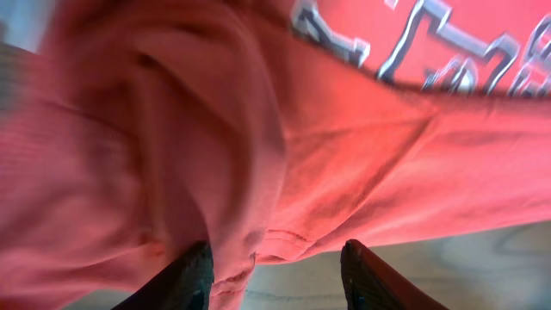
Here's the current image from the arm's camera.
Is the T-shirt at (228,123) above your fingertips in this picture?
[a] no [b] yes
[b] yes
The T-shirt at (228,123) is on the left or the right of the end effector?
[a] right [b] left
[b] left
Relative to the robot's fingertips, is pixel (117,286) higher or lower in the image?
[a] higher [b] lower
[b] lower
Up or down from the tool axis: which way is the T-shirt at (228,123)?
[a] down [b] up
[b] up
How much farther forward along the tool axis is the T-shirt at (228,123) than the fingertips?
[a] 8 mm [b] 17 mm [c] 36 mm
[c] 36 mm
